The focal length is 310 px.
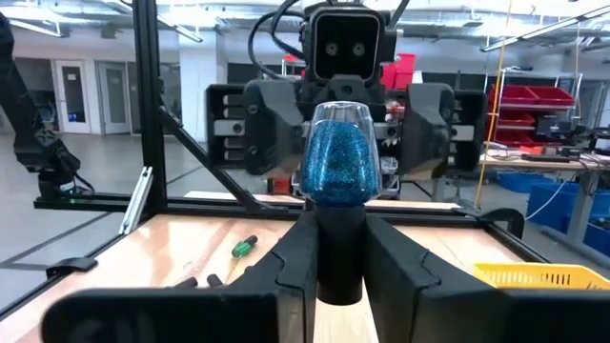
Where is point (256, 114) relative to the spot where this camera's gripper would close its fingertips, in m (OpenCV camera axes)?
(-0.041, -0.053, 0.076)

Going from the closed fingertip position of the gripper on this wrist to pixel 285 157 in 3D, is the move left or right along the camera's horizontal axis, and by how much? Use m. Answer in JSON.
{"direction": "left", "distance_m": 0.021}

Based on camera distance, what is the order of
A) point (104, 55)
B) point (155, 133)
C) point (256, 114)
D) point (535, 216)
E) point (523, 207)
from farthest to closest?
point (104, 55), point (523, 207), point (535, 216), point (155, 133), point (256, 114)

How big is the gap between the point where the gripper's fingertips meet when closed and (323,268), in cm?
2.0

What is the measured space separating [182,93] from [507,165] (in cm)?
478.8

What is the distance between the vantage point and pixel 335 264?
0.09 m

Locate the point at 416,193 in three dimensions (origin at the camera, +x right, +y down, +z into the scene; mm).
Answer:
(1265, 245, 3515)

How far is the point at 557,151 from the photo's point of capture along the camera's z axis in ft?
7.62

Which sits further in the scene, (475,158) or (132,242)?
(132,242)

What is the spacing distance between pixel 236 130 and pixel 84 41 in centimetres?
625.2

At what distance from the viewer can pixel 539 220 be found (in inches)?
114.47

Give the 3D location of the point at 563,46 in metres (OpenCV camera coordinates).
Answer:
(4.044, -1.989, 4.773)

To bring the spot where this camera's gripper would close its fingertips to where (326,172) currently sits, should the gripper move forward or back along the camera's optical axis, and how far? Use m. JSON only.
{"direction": "back", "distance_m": 0.019}

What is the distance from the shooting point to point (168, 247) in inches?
20.95

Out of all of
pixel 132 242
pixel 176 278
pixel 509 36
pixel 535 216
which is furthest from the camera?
pixel 509 36

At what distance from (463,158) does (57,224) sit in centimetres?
325.4

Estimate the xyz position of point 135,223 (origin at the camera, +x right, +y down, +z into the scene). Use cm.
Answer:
(-34.0, 10.1, 60.5)

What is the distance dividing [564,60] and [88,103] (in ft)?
25.66

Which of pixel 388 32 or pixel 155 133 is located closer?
pixel 388 32

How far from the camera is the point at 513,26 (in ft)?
14.86

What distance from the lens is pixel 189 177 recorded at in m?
3.98

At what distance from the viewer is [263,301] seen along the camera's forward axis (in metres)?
0.03

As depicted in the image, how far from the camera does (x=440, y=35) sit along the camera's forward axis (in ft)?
15.28

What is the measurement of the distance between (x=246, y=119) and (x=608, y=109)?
20.874 feet

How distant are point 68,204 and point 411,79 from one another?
208.6cm

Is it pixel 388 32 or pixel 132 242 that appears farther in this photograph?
pixel 132 242

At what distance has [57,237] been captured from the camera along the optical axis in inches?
91.37
